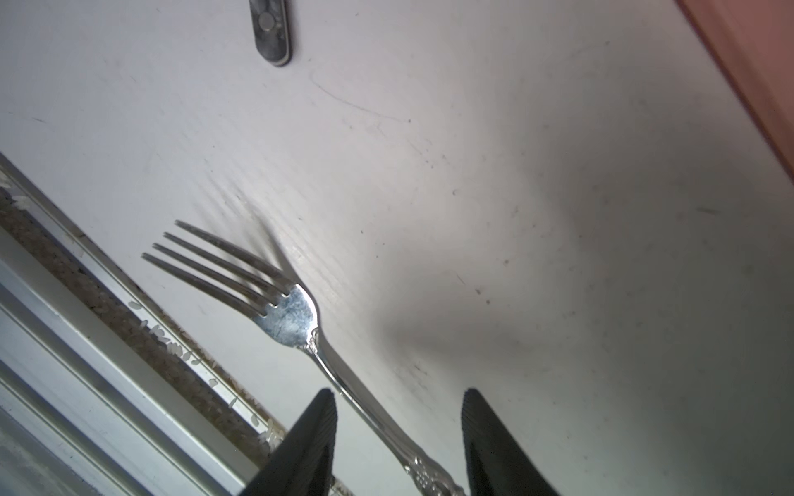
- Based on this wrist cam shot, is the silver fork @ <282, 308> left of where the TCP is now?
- yep
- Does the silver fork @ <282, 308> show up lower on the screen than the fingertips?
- nope
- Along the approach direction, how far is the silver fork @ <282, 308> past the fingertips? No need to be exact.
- about 0.04 metres
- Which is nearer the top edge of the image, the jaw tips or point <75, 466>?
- the jaw tips
